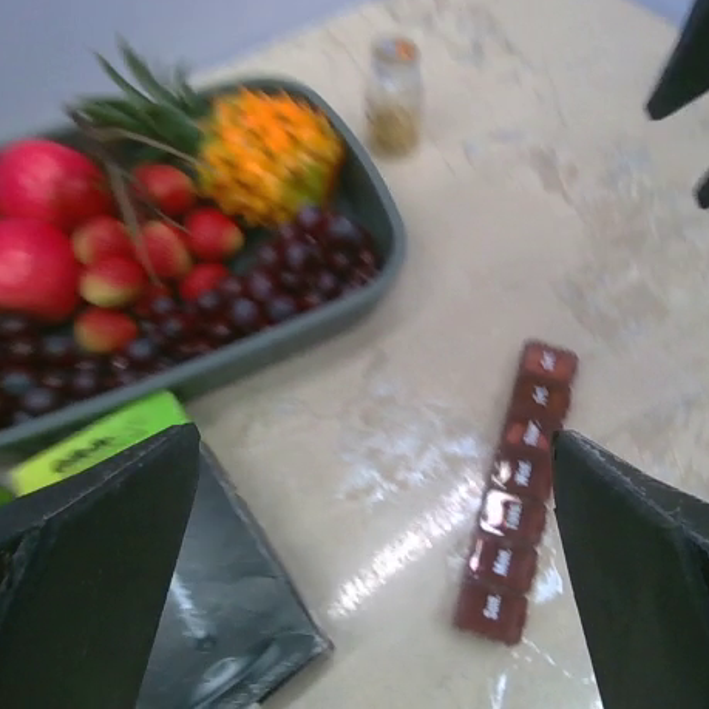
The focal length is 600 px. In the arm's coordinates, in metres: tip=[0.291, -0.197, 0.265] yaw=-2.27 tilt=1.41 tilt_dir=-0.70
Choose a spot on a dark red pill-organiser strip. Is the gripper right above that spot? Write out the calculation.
Dark red pill-organiser strip: pixel (499, 570)
Spot straight below the gripper: (384, 609)
Gap right in the picture ≈ 0.068 m
Gap up in the picture ≈ 0.018 m
Picture right, in the arm's axes = (cos(yaw), sin(yaw)) = (cos(-2.27), sin(-2.27)) = (-0.644, -0.765)
Picture up, in the arm's axes = (-sin(yaw), cos(yaw)) = (0.765, -0.644)
Move = gap right × picture right + gap up × picture up = 0.068 × (-0.644, -0.765) + 0.018 × (0.765, -0.644) = (-0.030, -0.064) m
New position = tip + move = (0.291, -0.197) + (-0.030, -0.064) = (0.261, -0.261) m
Distance to move = √((-0.030)² + (-0.064)²) = 0.071 m
Lined up (within 0.02 m)? 0.071 ≥ 0.02, so no
